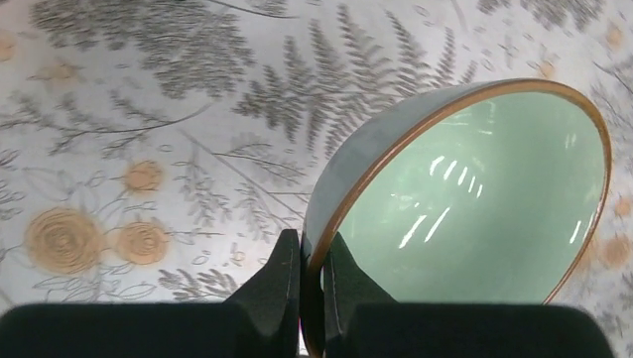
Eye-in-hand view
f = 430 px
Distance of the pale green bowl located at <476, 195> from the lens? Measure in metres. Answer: 0.167
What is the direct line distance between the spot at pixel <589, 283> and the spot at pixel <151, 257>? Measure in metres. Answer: 0.334
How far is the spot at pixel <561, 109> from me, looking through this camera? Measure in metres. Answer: 0.139
